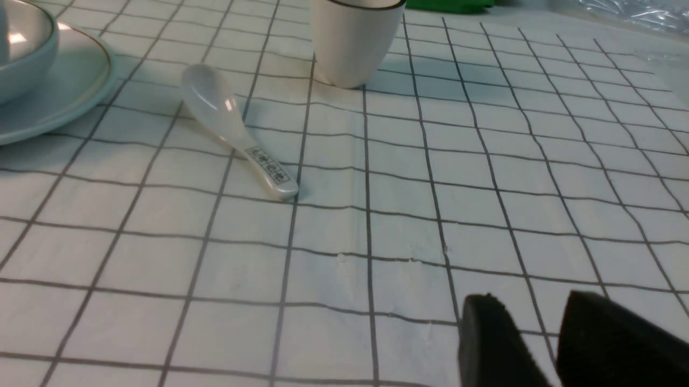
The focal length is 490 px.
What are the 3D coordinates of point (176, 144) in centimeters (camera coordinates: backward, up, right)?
(-33.3, 3.9, -12.1)

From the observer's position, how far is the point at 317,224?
29.6 centimetres

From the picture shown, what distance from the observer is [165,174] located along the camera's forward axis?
1.015ft

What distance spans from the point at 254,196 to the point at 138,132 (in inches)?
4.00

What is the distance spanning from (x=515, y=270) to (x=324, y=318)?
121 mm

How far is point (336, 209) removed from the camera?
30.8 centimetres

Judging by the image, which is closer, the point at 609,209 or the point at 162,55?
the point at 609,209

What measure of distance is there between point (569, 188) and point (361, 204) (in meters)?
0.160

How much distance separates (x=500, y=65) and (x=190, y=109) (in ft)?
1.026

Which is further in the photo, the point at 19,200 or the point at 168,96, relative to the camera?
the point at 168,96

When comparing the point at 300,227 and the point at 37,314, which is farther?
the point at 300,227

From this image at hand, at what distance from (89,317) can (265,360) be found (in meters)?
0.086

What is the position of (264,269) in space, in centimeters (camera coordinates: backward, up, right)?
(-26.6, -3.6, -4.9)

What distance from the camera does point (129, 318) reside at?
0.234 m

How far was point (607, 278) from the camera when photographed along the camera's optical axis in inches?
11.72

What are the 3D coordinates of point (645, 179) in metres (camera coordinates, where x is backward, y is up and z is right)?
(-0.381, 0.018, 0.225)

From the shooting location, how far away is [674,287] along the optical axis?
29.9 cm

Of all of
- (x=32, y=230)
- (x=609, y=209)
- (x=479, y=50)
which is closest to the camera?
(x=32, y=230)

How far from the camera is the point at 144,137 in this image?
0.334 metres

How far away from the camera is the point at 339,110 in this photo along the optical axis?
1.291 feet

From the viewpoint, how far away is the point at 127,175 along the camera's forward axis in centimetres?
30.5

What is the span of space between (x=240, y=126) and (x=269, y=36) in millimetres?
163

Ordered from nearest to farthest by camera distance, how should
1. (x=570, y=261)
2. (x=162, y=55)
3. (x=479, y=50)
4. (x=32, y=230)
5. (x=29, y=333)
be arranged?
(x=29, y=333)
(x=32, y=230)
(x=570, y=261)
(x=162, y=55)
(x=479, y=50)
